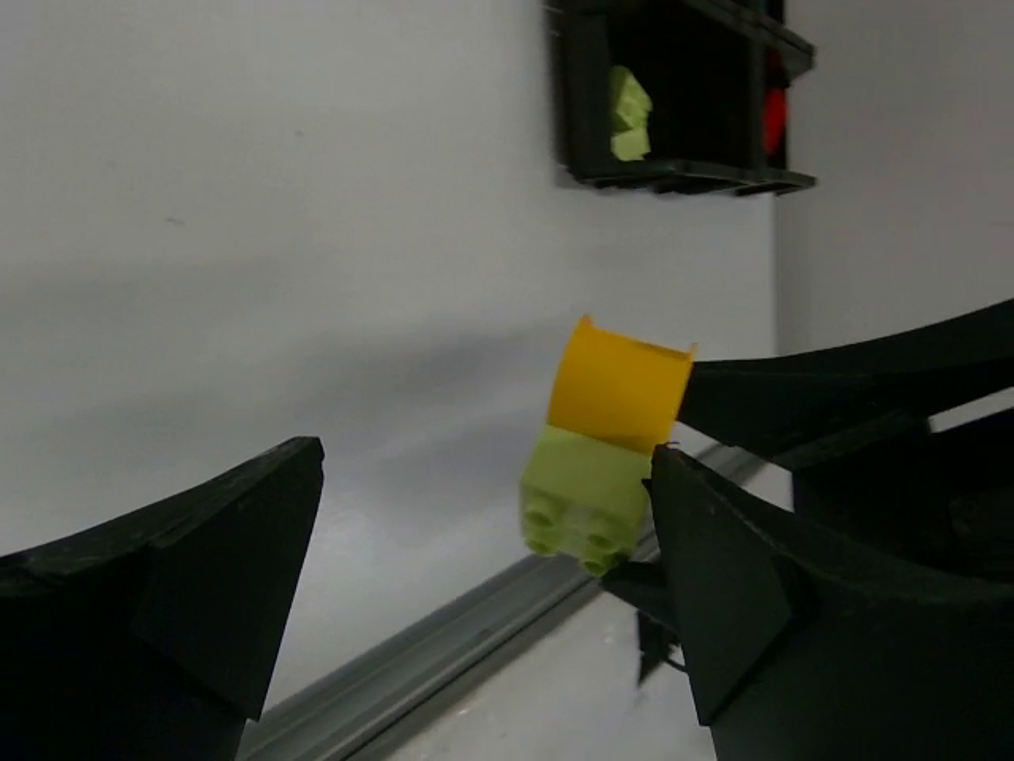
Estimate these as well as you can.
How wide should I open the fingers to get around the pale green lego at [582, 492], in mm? 31 millimetres
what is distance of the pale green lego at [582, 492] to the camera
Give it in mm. 154 millimetres
